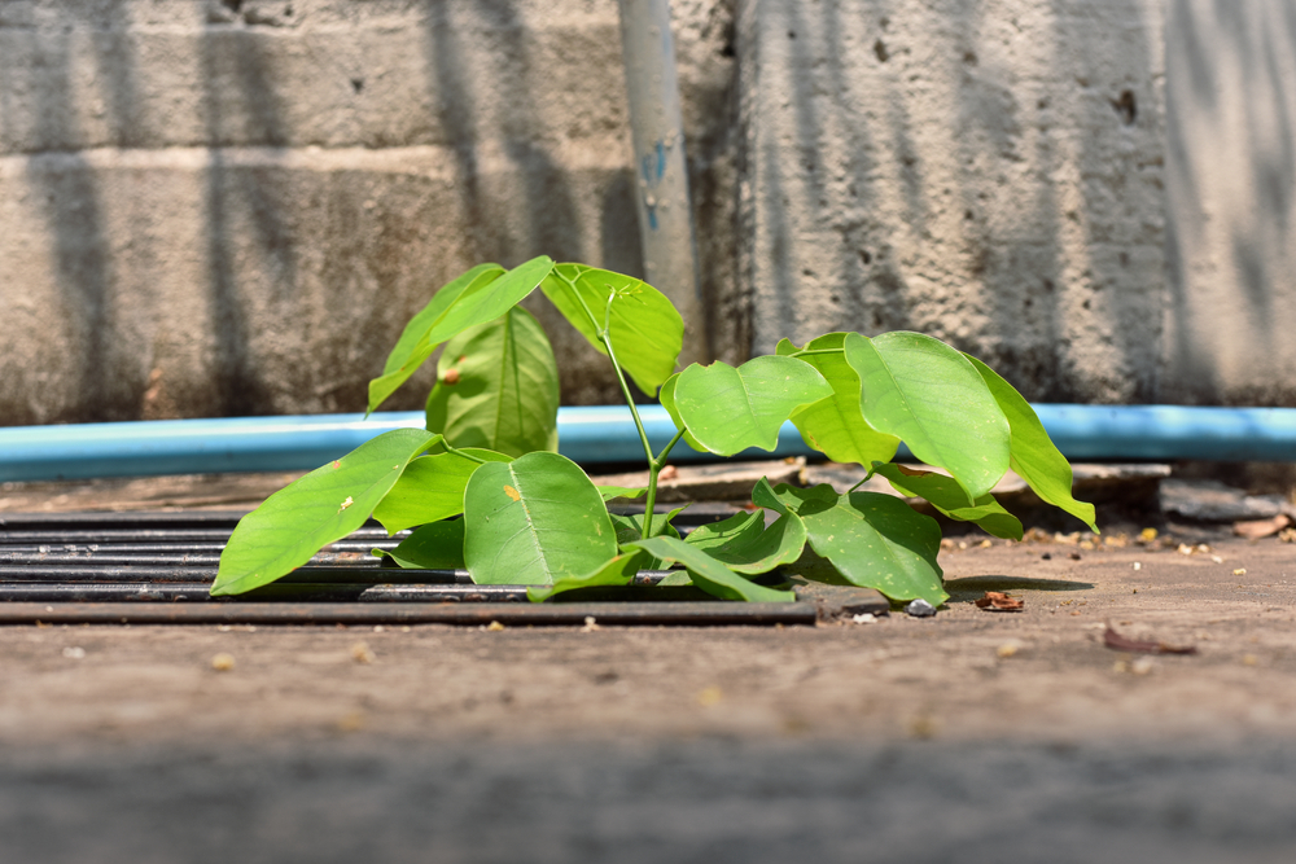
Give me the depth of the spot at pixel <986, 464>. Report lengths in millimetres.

328 millimetres

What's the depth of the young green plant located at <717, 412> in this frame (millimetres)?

336 millimetres

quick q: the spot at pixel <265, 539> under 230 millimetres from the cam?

no

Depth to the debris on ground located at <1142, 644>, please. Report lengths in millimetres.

284 millimetres

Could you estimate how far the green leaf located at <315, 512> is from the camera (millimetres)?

341 millimetres

